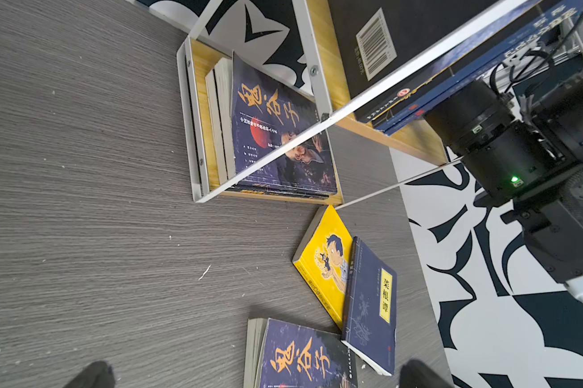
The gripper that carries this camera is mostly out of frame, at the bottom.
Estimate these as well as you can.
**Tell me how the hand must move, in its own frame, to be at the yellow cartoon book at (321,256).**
11.5 cm to the right; 19.6 cm down; 34.1 cm forward.

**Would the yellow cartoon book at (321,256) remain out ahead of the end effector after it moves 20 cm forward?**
Yes.

